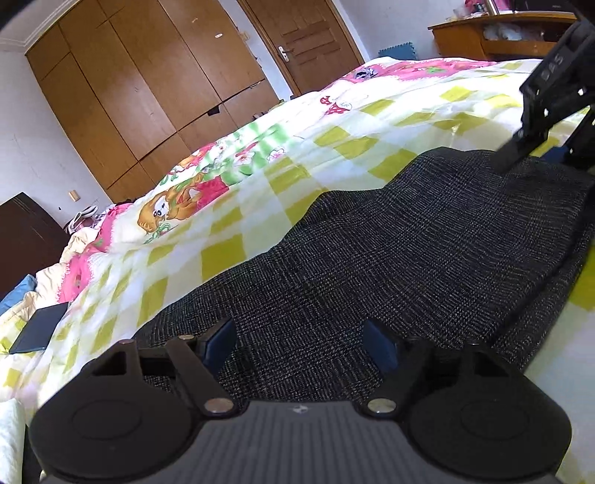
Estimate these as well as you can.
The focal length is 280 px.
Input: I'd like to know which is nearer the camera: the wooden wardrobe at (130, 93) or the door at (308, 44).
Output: The wooden wardrobe is the nearer one.
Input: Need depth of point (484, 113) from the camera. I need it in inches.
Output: Point (484, 113) sits about 10.3 inches away.
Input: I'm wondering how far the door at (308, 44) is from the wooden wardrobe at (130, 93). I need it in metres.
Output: Close to 1.733 metres.
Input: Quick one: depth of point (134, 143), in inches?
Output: Close to 71.5 inches.
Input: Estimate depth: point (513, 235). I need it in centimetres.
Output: That's 13.7 centimetres.
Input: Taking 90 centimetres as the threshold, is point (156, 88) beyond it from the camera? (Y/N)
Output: Y.
